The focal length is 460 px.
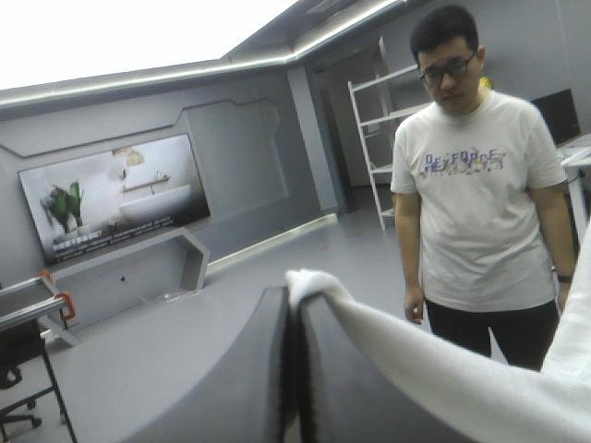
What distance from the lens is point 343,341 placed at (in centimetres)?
8.8

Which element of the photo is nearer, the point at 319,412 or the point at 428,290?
the point at 319,412

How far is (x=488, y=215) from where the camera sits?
1027 millimetres

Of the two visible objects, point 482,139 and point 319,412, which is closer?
point 319,412

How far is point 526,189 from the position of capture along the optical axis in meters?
1.026

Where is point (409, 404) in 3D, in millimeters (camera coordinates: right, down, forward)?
(17, 30, 68)

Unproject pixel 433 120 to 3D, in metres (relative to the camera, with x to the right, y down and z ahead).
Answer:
(0.329, -0.182, 1.063)

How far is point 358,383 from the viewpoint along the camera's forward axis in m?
0.074

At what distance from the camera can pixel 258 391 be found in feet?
0.233

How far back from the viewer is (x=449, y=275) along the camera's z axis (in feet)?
3.694

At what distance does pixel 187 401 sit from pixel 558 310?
121.1cm

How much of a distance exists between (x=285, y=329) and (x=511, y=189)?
1.023 m

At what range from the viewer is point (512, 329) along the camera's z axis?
3.631ft

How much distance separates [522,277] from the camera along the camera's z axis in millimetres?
1049

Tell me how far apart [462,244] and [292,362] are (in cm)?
104.8

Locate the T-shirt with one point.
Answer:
(443, 370)
